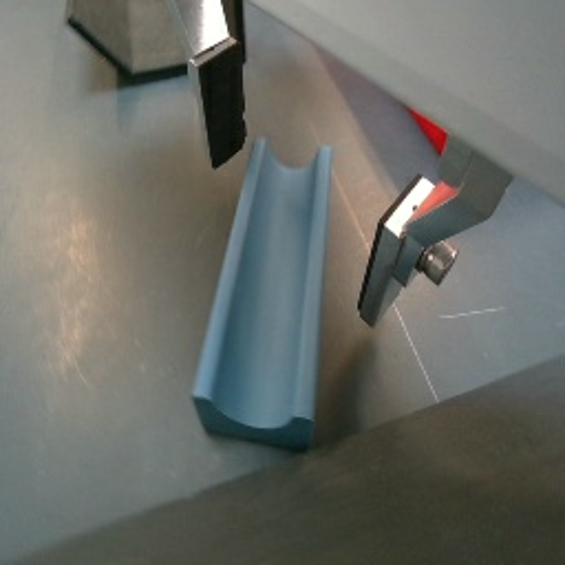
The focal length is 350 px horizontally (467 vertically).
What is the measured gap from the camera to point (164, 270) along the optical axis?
0.157 metres

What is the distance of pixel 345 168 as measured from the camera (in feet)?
0.621

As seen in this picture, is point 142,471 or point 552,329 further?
point 552,329

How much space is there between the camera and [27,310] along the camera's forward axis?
0.148 meters

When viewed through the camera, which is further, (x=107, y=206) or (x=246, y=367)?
(x=107, y=206)

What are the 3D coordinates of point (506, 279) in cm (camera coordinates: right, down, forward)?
(10.4, -0.1, 15.4)

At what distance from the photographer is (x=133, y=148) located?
0.198m

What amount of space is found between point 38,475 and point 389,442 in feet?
0.386

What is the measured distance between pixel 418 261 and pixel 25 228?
18.1 centimetres

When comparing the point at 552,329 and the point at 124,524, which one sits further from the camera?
the point at 552,329

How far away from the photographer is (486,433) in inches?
3.90

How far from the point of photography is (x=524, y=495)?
0.076 meters

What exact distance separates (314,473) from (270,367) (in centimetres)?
3.1

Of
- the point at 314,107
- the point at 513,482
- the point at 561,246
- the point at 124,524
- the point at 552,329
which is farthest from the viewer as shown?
the point at 314,107

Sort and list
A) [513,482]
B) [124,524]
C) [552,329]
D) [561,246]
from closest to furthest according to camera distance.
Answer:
[513,482] < [124,524] < [552,329] < [561,246]

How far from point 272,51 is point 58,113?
0.479 ft

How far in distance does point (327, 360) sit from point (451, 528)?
2.66 inches

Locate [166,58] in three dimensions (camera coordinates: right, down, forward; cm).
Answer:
(-7.4, -11.4, 23.2)

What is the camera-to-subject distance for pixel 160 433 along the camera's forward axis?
0.403 feet

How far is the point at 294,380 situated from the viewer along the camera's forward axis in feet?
0.367

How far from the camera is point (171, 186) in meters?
0.183

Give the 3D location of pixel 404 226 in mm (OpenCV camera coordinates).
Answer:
(38, -12, 101)

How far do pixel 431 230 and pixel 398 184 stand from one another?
0.308 feet
